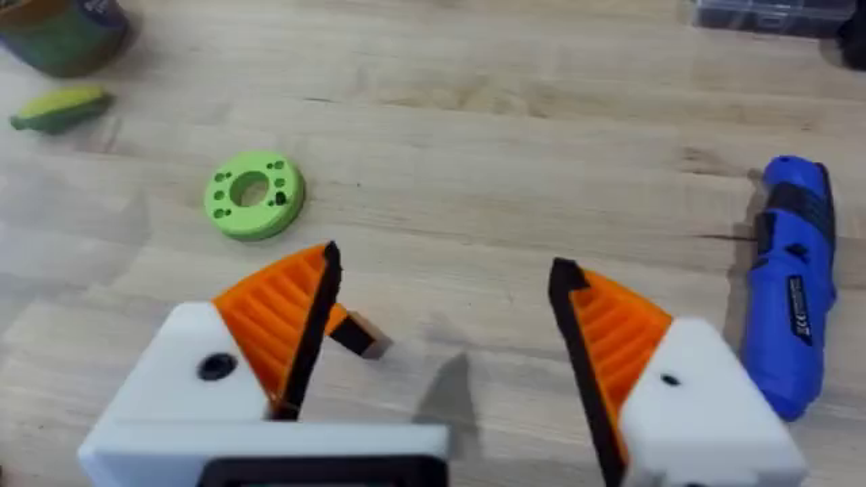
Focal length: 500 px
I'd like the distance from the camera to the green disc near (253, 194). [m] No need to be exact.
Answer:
0.47 metres
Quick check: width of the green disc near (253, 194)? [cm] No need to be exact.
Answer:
9 centimetres
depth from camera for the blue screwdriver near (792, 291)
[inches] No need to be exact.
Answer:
13 inches
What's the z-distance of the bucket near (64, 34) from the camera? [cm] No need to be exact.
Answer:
51 centimetres
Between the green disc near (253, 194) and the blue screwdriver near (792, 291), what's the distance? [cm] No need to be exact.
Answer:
45 centimetres
